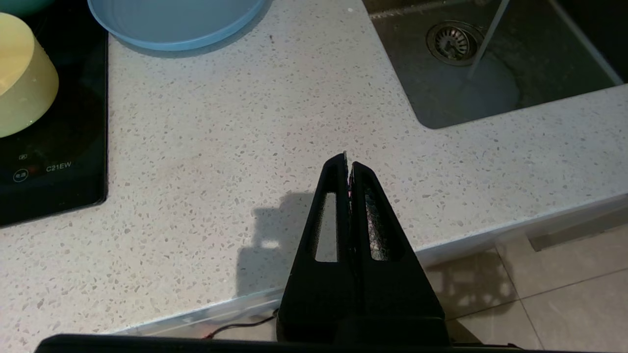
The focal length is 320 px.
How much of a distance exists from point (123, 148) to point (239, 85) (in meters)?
0.12

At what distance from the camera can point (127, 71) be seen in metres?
0.33

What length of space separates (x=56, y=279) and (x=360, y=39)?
352 mm

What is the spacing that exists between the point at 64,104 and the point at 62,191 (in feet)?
0.32

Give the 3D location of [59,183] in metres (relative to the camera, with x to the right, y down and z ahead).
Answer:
(-0.223, 0.002, 0.277)

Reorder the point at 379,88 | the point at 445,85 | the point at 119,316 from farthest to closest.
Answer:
the point at 445,85 → the point at 379,88 → the point at 119,316

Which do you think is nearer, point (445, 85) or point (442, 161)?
point (442, 161)

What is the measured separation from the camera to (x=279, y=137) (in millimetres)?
294

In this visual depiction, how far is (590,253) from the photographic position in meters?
0.99

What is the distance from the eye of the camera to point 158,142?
294 millimetres

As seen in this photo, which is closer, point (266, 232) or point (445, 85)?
point (266, 232)

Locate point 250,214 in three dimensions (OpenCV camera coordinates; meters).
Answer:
(-0.052, 0.028, 0.265)

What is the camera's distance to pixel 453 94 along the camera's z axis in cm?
57.0

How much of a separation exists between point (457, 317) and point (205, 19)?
0.98m

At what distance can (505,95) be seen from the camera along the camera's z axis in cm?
56.6

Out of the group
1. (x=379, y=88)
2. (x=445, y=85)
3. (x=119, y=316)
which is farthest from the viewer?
(x=445, y=85)

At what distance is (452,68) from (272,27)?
391 millimetres

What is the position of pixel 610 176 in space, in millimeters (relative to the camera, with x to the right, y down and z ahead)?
(255, -4, 271)

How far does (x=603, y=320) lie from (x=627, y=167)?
94.0 cm

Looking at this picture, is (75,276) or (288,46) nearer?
(75,276)

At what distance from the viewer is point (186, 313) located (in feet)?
0.77

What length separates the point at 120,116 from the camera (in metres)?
0.31

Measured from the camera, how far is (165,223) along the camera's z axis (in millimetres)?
263
